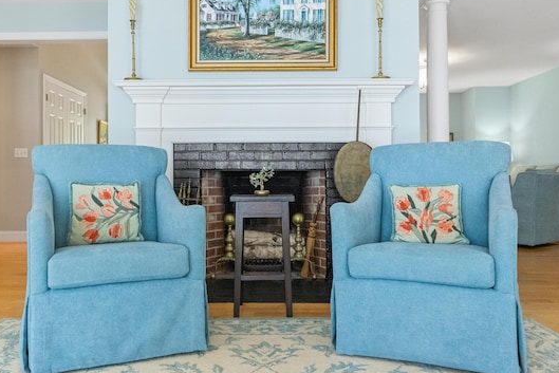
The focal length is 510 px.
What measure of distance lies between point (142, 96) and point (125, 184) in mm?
1284

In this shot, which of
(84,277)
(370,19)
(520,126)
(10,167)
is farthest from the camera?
(520,126)

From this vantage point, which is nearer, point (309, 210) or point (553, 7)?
point (309, 210)

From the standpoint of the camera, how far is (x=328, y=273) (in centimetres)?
380

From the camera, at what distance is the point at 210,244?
3.90 meters

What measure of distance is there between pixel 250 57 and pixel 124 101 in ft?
3.26

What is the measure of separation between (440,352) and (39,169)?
1.97 meters

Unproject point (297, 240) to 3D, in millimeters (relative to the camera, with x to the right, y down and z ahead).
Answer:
(137, 414, 3978)

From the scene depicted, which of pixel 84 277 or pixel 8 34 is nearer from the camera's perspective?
pixel 84 277

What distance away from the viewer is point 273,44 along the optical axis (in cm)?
375

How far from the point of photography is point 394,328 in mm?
2140

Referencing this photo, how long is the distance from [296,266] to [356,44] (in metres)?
1.75

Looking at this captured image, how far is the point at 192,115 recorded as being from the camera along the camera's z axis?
3.74 m

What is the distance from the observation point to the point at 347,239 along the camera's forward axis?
2.25 metres

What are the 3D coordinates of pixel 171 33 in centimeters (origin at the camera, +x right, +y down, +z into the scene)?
(-79, -112, 373)

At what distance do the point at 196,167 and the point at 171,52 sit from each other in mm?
864

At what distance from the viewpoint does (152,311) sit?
214cm

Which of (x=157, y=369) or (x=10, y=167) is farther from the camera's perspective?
(x=10, y=167)

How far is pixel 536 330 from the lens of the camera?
8.62 feet

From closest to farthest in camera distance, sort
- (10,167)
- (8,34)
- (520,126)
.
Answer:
(8,34), (10,167), (520,126)

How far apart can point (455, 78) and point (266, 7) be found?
240 inches

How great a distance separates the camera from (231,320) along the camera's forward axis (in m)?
2.78

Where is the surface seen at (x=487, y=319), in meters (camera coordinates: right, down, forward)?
(0.79, 0.51, 1.99)
